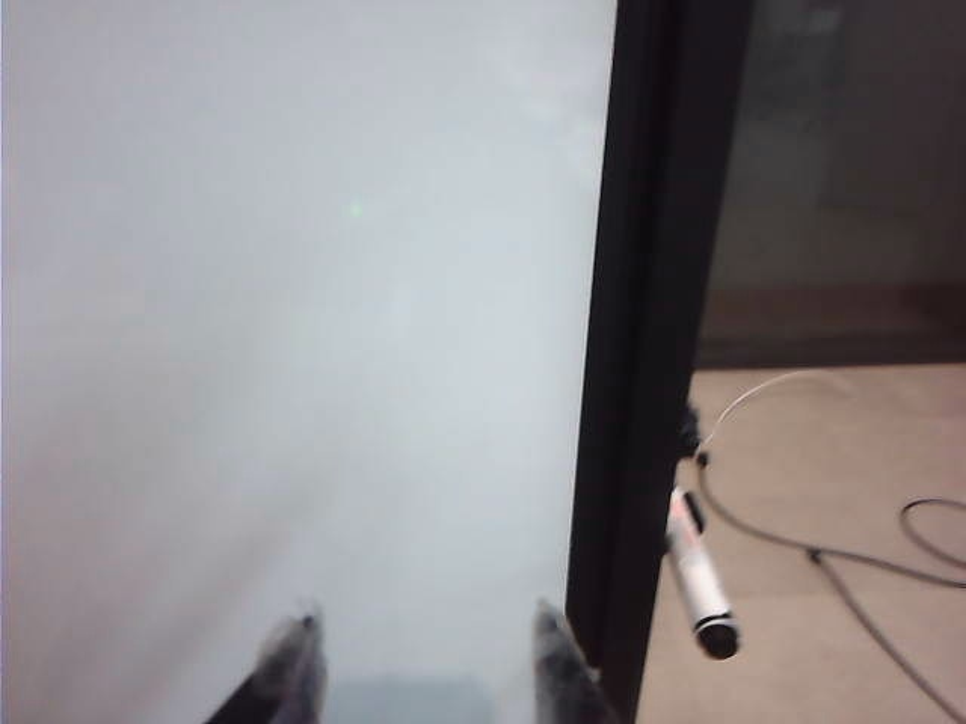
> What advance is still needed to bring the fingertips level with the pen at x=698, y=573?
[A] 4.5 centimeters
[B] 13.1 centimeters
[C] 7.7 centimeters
[B]
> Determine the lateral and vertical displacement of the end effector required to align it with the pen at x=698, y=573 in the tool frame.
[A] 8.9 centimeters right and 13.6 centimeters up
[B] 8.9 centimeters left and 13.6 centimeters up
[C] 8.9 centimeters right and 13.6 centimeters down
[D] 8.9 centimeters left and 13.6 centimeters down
[C]
